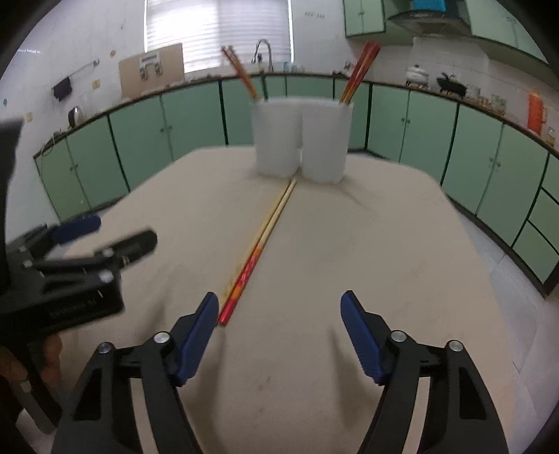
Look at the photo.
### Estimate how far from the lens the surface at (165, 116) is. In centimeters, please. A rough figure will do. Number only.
118

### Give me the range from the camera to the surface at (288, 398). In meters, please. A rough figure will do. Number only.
0.10

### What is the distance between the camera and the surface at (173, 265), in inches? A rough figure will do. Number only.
7

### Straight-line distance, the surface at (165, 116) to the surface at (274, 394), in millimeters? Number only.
1646

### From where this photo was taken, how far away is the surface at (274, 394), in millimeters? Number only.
102

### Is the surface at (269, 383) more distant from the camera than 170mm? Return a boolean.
False

